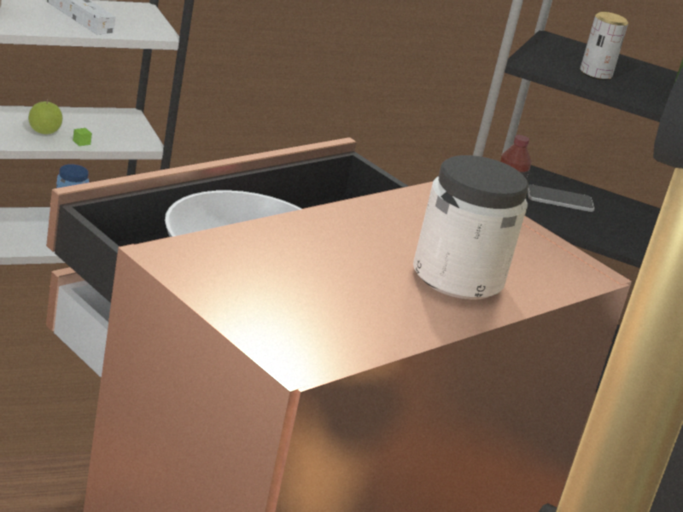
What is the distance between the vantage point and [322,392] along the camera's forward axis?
107.3cm

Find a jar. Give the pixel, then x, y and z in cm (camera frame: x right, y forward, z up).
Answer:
(471, 227), at (11.0, 119.2, 2.4)

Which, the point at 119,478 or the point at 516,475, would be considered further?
the point at 516,475

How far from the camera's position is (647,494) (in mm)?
1105

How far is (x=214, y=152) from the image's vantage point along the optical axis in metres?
3.675

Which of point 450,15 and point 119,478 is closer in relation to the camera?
point 119,478

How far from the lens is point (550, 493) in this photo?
141.5cm

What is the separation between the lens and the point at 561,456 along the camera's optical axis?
139.2cm

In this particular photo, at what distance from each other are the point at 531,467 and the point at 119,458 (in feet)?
1.301

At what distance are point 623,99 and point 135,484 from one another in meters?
1.742

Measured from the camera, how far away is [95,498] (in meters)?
1.303

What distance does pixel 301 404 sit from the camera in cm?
106.3

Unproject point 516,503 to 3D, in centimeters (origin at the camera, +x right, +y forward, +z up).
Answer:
(17.2, 137.7, -24.3)

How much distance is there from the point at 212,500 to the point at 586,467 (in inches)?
12.03

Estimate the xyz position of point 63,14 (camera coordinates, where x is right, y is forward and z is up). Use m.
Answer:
(-0.570, 2.881, 0.496)

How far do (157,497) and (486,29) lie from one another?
4.020 m

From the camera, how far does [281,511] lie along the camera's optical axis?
1.113 metres
